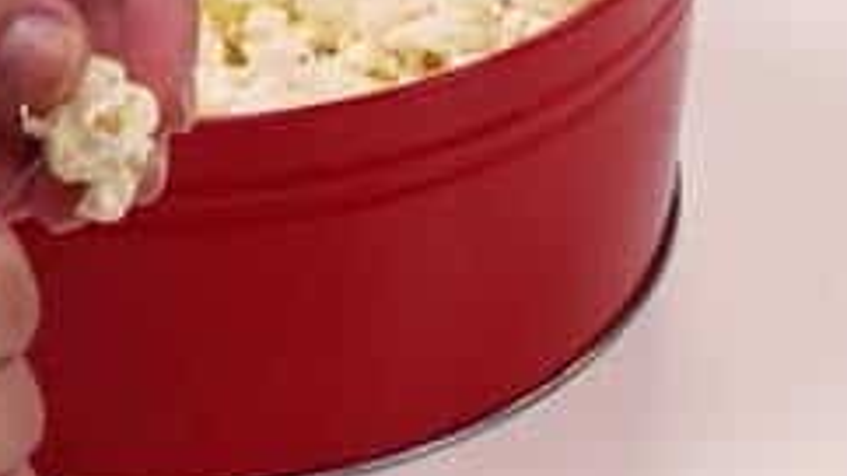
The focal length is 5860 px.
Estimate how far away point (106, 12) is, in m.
0.953
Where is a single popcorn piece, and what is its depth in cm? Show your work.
Location: (99, 138)
Edges: (99, 222), (103, 57)
Size in the image = √((103 - 99)² + (222 - 57)²) = 165 px
Physical size ≈ 2.6 cm
Depth = focal length × physical size / size in the image = 5860 × 2.6 / 165 = 92.3 cm
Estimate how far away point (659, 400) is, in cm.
107.6
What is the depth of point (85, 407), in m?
1.044
